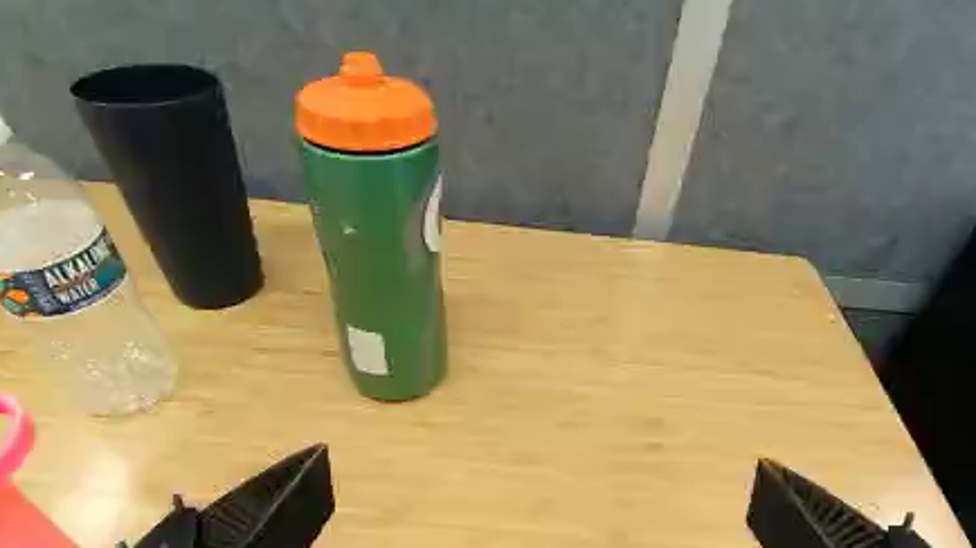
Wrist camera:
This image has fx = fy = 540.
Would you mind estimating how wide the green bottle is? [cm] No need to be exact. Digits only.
7
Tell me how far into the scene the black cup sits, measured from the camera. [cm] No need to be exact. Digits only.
37
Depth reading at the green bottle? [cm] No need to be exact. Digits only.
31
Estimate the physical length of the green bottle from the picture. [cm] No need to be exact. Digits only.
21
